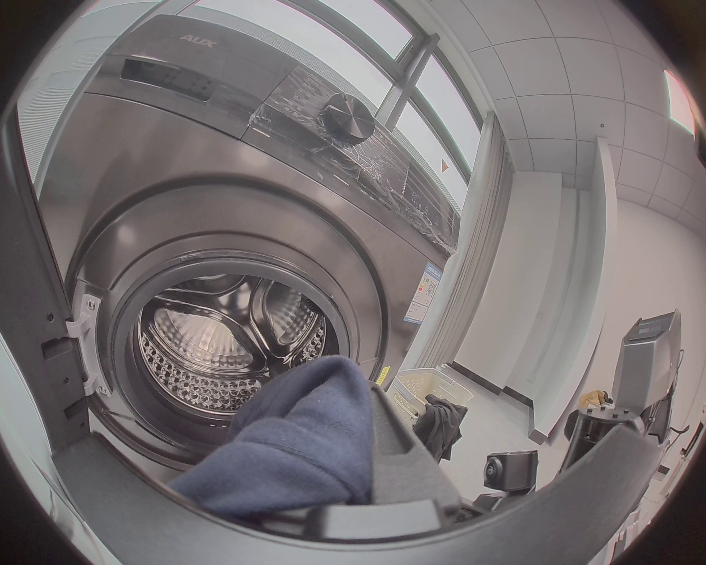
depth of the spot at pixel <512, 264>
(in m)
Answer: 1.90
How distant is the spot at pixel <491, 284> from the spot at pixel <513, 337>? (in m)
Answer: 0.70
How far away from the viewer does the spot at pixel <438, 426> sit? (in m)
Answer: 0.45
